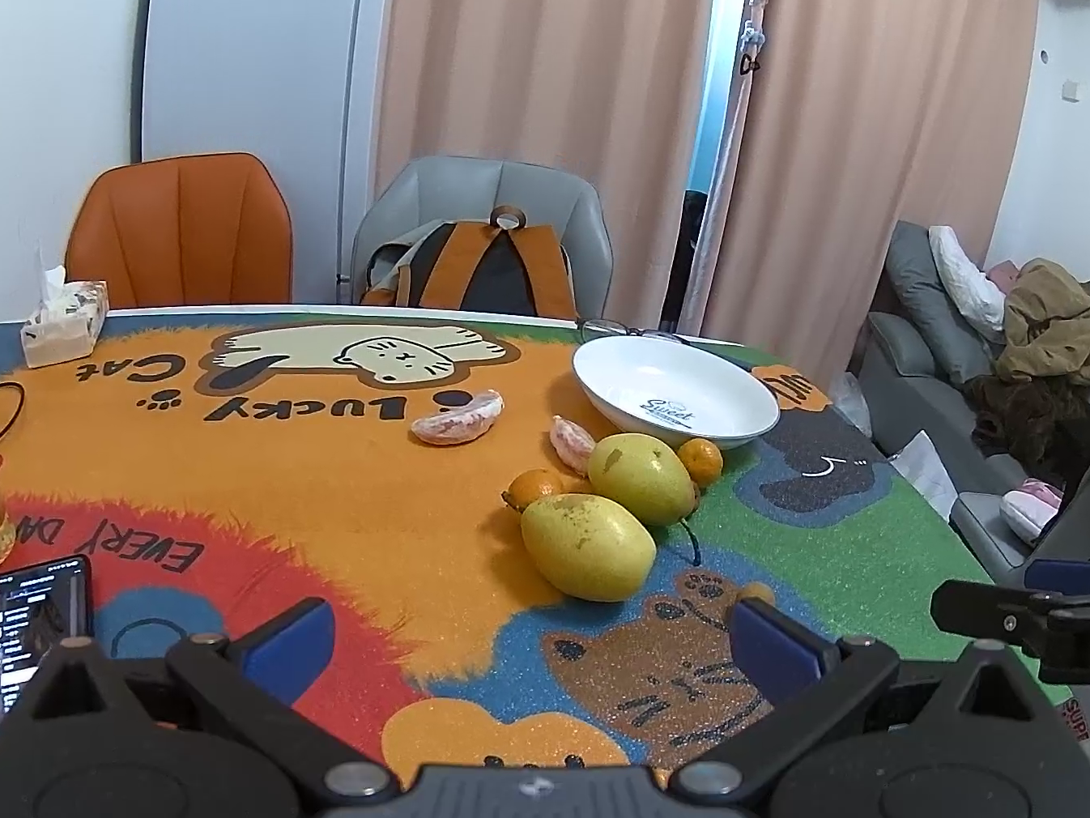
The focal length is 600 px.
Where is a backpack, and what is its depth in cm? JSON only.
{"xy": [497, 268], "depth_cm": 96.7}
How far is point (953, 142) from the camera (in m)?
1.694
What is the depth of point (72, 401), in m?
0.456
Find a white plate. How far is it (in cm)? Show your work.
Location: (672, 392)
Edge pixels: (573, 362), (773, 424)
Size in pixels = sqrt((773 - 573)^2 + (424 - 362)^2) = 209 px
Real size ≈ 20.0 cm
Distance from the camera = focal length * real size / size in pixels = 600 * 20.0 / 209 = 57.4 cm
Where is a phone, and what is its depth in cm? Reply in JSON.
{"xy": [38, 604], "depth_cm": 25.5}
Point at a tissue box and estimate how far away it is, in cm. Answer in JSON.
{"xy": [65, 326], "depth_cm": 49.8}
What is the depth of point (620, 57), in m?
1.458
